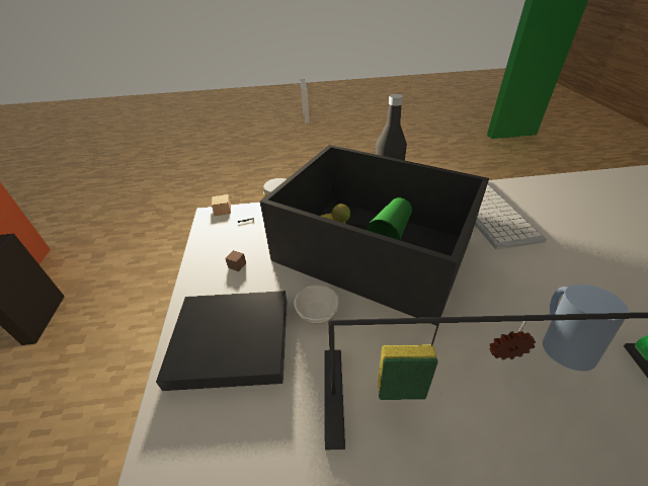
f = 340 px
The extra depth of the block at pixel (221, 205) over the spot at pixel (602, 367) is 36.2 cm.
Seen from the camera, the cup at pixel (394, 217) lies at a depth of 70.2 cm.
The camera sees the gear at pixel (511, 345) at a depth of 45.2 cm.
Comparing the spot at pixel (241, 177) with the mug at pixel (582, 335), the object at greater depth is the spot at pixel (241, 177).
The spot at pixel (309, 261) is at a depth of 74.3 cm.
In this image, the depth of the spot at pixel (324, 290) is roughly 70.6 cm.
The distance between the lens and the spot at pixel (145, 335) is 165.9 cm.
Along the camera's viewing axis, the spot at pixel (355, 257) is 66.1 cm out.
